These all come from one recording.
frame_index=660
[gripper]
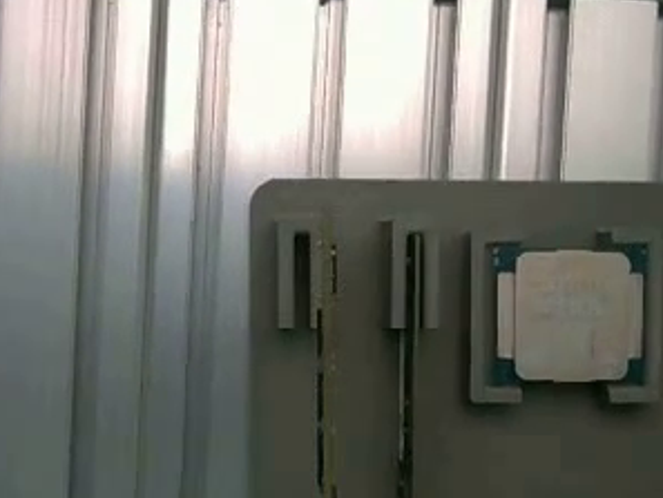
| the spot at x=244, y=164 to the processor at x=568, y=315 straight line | 12.1 centimetres. |
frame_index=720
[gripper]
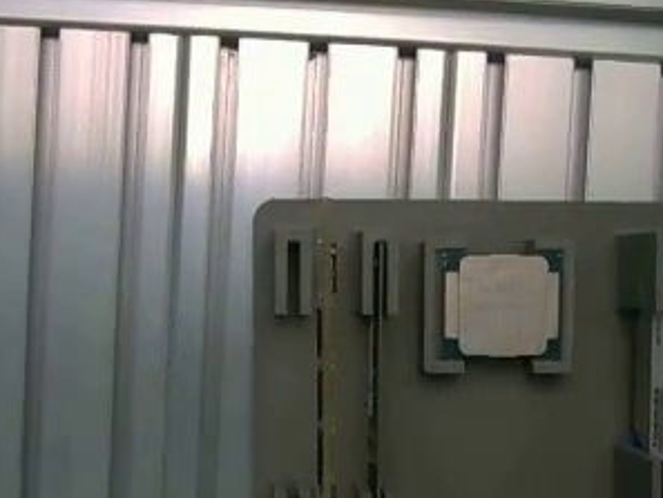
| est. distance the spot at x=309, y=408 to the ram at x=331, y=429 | 1.4 centimetres. |
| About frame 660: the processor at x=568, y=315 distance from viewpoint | 29.5 centimetres. |
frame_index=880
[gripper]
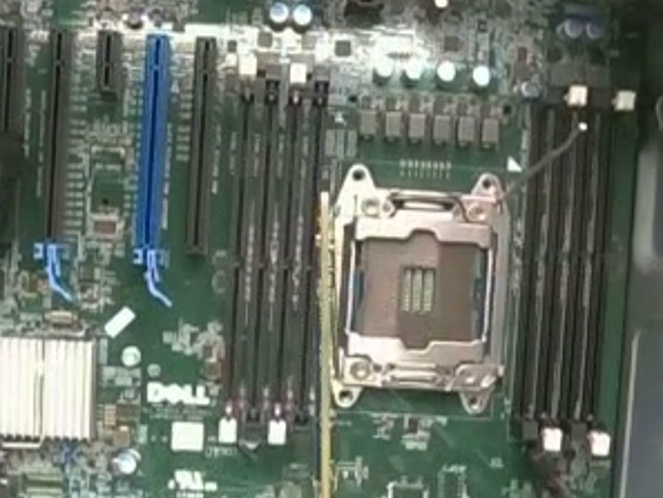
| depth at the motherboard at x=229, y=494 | 37.3 centimetres. |
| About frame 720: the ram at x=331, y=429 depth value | 38.2 centimetres. |
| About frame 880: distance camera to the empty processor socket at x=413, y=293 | 37.9 centimetres. |
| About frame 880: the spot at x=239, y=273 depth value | 37.4 centimetres. |
